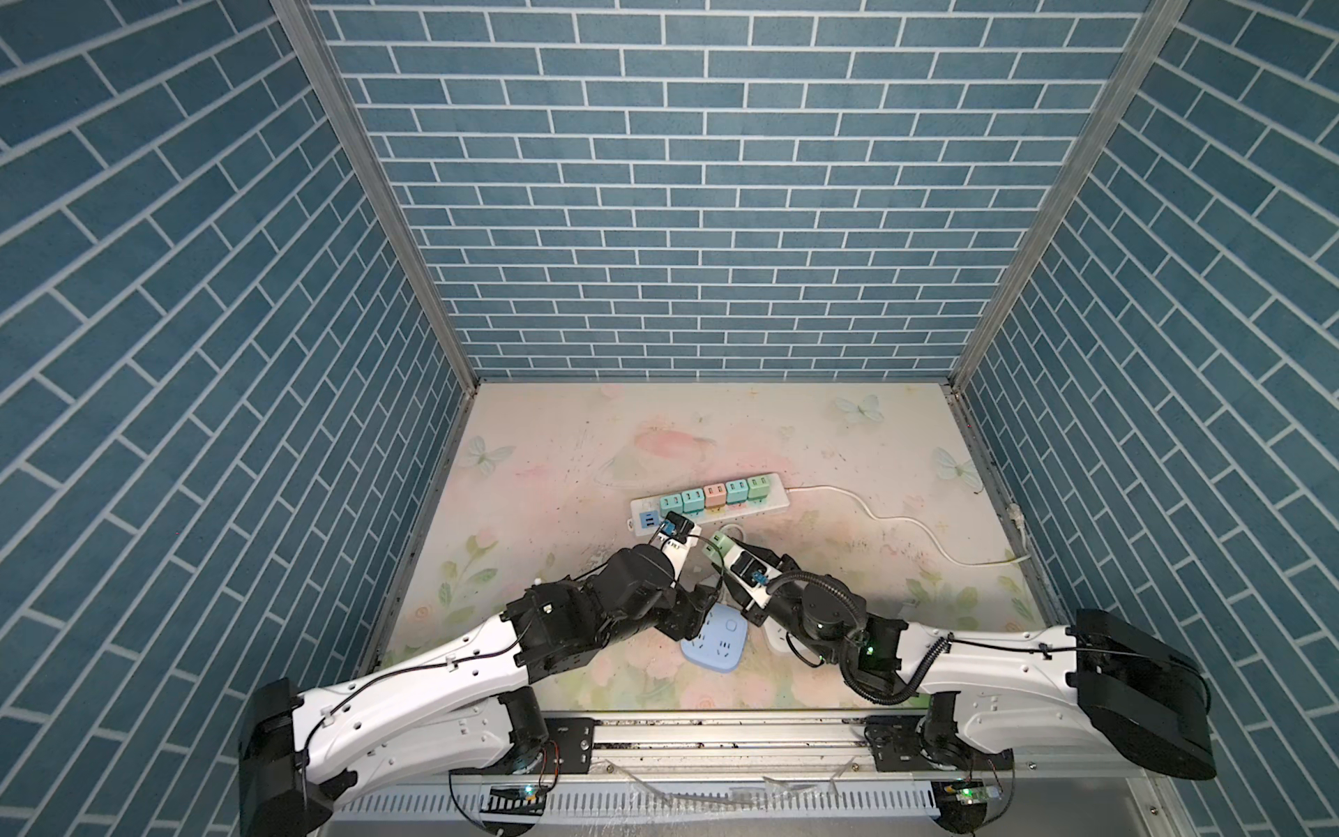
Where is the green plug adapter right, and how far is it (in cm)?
(758, 487), 96.6 cm
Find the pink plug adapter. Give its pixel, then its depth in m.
(715, 495), 0.950 m
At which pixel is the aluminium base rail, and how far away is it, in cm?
(669, 770), 74.4 cm
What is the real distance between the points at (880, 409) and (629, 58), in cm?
85.0
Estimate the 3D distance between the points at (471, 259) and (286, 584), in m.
0.643
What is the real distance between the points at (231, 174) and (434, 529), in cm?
62.9
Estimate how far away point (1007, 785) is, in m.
0.711
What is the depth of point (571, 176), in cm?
89.8
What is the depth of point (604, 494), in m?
1.039
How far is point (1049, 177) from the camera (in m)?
0.905
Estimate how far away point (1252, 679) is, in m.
0.618
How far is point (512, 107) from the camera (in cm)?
81.4
